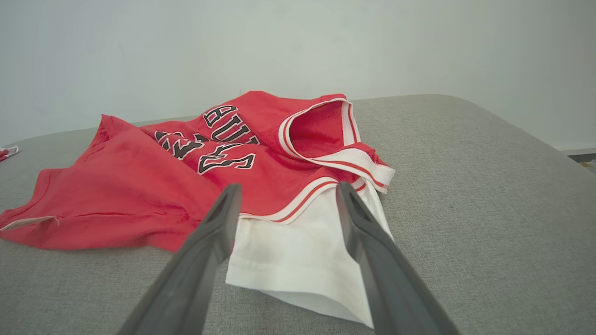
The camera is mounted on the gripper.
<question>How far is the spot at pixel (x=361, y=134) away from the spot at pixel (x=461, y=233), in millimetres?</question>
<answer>175</answer>
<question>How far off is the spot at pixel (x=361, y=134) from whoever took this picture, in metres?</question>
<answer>0.327</answer>
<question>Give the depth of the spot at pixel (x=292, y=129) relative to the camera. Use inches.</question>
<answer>11.6</answer>
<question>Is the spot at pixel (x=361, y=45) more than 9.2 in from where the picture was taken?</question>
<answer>Yes.</answer>
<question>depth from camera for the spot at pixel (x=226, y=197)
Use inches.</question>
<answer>3.8</answer>
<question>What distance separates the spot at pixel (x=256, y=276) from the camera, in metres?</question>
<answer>0.148</answer>
